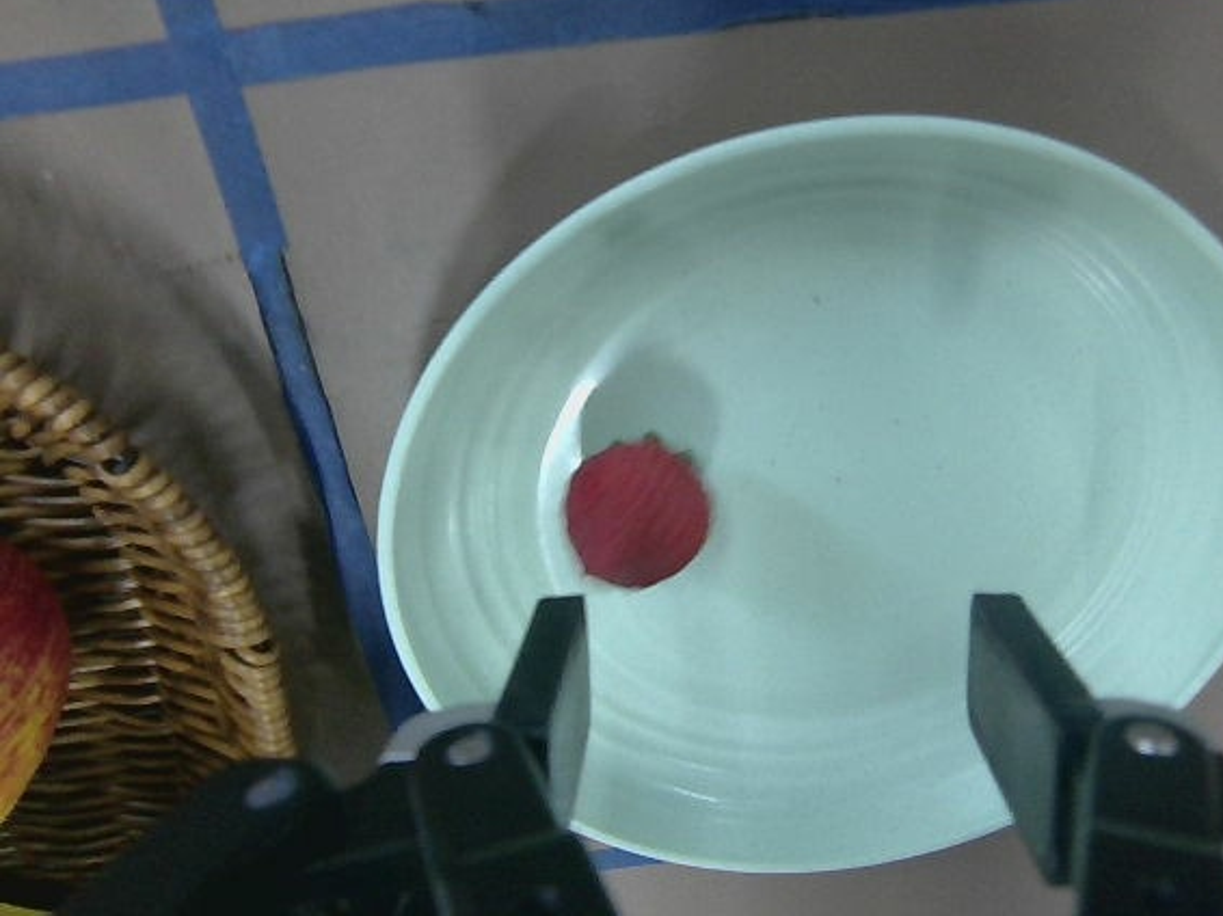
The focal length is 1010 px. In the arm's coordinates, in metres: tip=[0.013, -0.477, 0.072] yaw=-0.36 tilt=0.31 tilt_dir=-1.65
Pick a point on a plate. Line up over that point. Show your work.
Plate: pixel (953, 364)
Going straight down, the gripper lands at: (738, 421)
Gap right in the picture ~ 0.046 m
Gap up in the picture ~ 0.010 m
Picture right, in the arm's axes = (cos(yaw), sin(yaw)) = (cos(-0.36), sin(-0.36)) = (0.936, -0.352)
Picture up, in the arm's axes = (-sin(yaw), cos(yaw)) = (0.352, 0.936)
Move = gap right * picture right + gap up * picture up = 0.046 * (0.936, -0.352) + 0.010 * (0.352, 0.936) = (0.047, -0.007) m
Goal = tip + move = (0.013, -0.477) + (0.047, -0.007) = (0.060, -0.484) m
Length of the move = sqrt(0.047**2 + (-0.007)**2) = 0.048 m
Lined up to begin with (within 0.02 m)? 0.048 >= 0.02, so no
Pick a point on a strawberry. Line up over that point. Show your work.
Strawberry: pixel (636, 495)
Going straight down, the gripper lands at: (738, 421)
Gap right in the picture ~ -0.024 m
Gap up in the picture ~ -0.014 m
Picture right, in the arm's axes = (cos(yaw), sin(yaw)) = (cos(-0.36), sin(-0.36)) = (0.936, -0.352)
Picture up, in the arm's axes = (-sin(yaw), cos(yaw)) = (0.352, 0.936)
Move = gap right * picture right + gap up * picture up = -0.024 * (0.936, -0.352) + (-0.014) * (0.352, 0.936) = (-0.027, -0.005) m
Goal = tip + move = (0.013, -0.477) + (-0.027, -0.005) = (-0.014, -0.482) m
Length of the move = sqrt((-0.027)**2 + (-0.005)**2) = 0.027 m
Lined up to begin with (within 0.02 m)? 0.027 >= 0.02, so no
